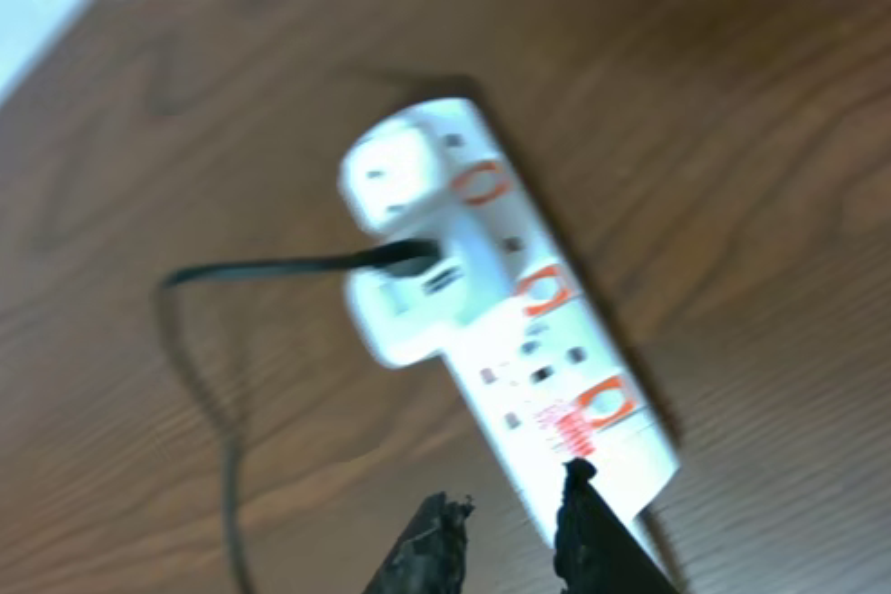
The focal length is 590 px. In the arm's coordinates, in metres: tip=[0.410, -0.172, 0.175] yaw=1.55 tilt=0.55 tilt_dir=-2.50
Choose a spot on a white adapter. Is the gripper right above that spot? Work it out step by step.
White adapter: at (497, 313)
Spot straight below the gripper: (626, 407)
Offset right in the picture: about -0.053 m
Offset up in the picture: about 0.038 m
Picture right, in the arm's axes = (cos(yaw), sin(yaw)) = (cos(1.55), sin(1.55)) = (0.021, 1.000)
Picture up, in the arm's axes = (-sin(yaw), cos(yaw)) = (-1.000, 0.021)
Move = offset right * picture right + offset up * picture up = -0.053 * (0.021, 1.000) + 0.038 * (-1.000, 0.021) = (-0.039, -0.052) m
Target = tip + move = (0.410, -0.172) + (-0.039, -0.052) = (0.371, -0.224) m
Length of the move = sqrt((-0.039)^2 + (-0.052)^2) = 0.065 m
Lined up (within 0.02 m)? 0.065 >= 0.02, so no
